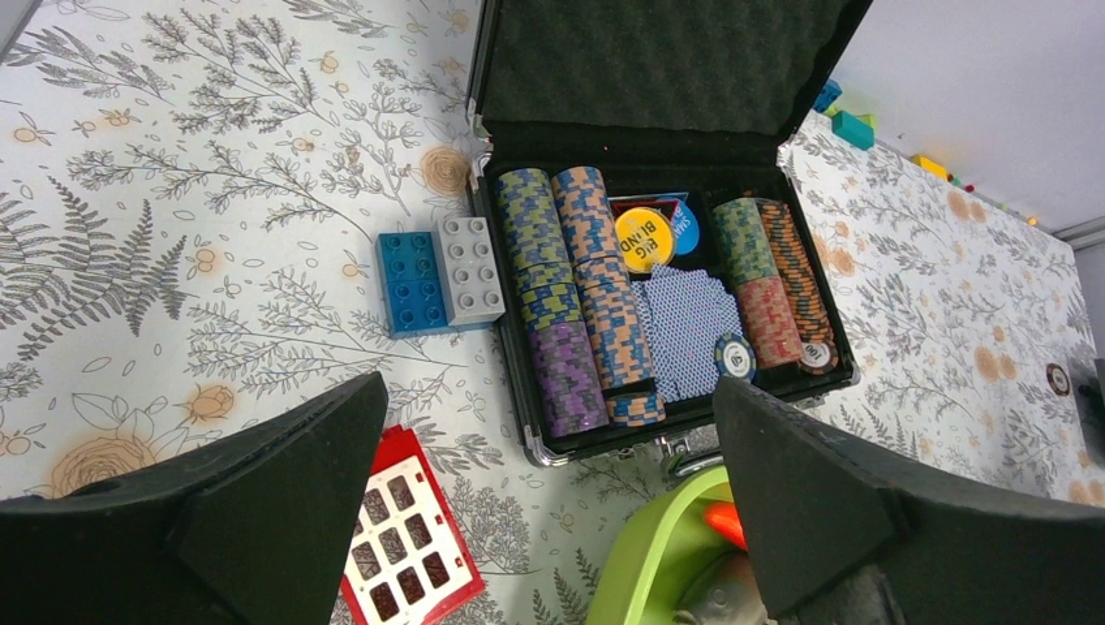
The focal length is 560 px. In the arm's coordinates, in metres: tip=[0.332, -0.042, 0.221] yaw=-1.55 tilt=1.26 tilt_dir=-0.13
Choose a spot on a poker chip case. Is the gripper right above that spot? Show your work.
Poker chip case: at (657, 90)
Going straight down, the gripper lands at: (412, 455)
Gap right in the picture ~ 0.146 m
Gap up in the picture ~ 0.266 m
Picture right, in the arm's axes = (cos(yaw), sin(yaw)) = (cos(-1.55), sin(-1.55)) = (0.021, -1.000)
Picture up, in the arm's axes = (-sin(yaw), cos(yaw)) = (1.000, 0.021)
Move = gap right * picture right + gap up * picture up = 0.146 * (0.021, -1.000) + 0.266 * (1.000, 0.021) = (0.269, -0.140) m
New position = tip + move = (0.332, -0.042) + (0.269, -0.140) = (0.601, -0.182) m
Length of the move = sqrt(0.269**2 + (-0.140)**2) = 0.303 m
Lined up (within 0.02 m)? 0.303 >= 0.02, so no
